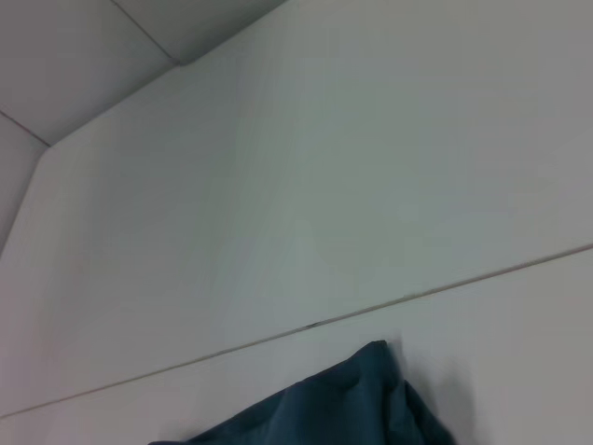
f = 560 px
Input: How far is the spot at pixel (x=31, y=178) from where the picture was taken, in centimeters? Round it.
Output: ~119cm
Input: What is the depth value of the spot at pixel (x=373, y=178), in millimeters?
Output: ~568mm
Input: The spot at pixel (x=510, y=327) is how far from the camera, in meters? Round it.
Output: ~0.40m
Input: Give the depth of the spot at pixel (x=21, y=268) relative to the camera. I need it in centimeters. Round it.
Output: ~98cm
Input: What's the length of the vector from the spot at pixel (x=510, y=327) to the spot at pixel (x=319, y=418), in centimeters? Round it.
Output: ~16cm
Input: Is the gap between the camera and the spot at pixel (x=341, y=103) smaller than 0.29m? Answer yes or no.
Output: no
